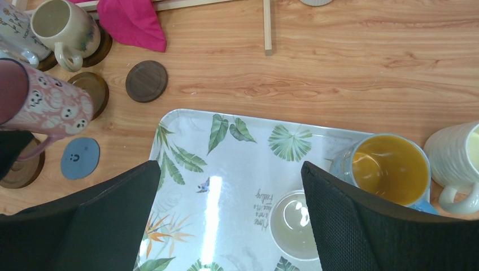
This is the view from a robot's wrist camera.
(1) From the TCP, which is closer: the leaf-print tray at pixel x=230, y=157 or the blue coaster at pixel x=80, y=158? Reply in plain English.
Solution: Closest is the leaf-print tray.
